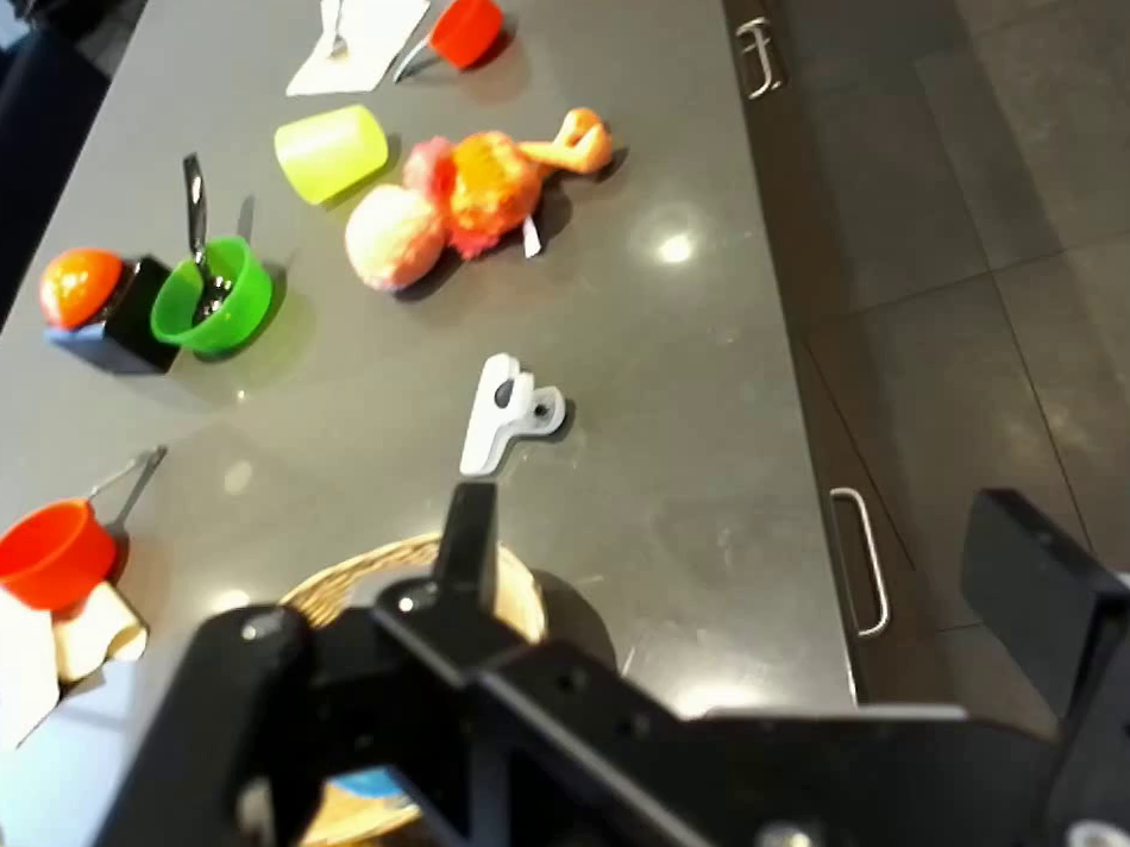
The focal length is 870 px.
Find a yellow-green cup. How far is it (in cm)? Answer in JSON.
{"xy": [330, 155], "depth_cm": 80.1}
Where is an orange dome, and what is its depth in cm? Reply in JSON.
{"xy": [80, 289], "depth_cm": 77.9}
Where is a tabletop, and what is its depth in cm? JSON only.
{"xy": [669, 500], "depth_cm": 51.3}
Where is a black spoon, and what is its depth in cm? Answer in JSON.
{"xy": [195, 202], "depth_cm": 84.8}
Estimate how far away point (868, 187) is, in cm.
165.3
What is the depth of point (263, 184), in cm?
94.5
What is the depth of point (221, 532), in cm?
69.9
